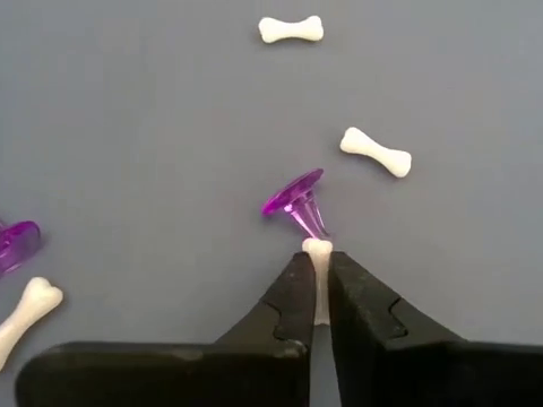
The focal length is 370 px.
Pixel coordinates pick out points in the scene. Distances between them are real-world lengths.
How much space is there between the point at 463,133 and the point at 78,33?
140 mm

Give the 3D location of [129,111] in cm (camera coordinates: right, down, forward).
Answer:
(-4.6, -3.0, 11.8)

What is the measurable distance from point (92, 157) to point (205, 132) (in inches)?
1.39

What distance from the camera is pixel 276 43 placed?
13.5 centimetres

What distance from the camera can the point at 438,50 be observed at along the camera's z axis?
0.144m

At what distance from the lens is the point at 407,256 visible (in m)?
0.113

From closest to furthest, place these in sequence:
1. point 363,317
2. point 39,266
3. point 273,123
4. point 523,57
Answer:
point 363,317 → point 39,266 → point 273,123 → point 523,57

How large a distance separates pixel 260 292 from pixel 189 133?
2.16 inches

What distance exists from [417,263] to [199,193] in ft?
0.230

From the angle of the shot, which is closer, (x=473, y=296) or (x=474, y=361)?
(x=474, y=361)

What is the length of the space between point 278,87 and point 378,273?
0.071m

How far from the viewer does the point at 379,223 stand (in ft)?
0.378

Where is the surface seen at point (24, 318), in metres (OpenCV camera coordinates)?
(-0.061, 0.029, 0.089)

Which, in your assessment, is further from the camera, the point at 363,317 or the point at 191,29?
the point at 191,29

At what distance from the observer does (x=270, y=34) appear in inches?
5.25

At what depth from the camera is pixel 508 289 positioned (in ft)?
0.371

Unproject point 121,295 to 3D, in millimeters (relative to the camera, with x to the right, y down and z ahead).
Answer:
(-41, 25, 98)

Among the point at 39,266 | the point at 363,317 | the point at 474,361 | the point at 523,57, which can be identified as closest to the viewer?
the point at 474,361

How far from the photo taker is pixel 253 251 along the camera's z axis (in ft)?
0.351

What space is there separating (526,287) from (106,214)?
5.13 inches

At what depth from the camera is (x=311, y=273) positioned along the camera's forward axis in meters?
0.088

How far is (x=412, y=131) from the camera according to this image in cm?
12.9
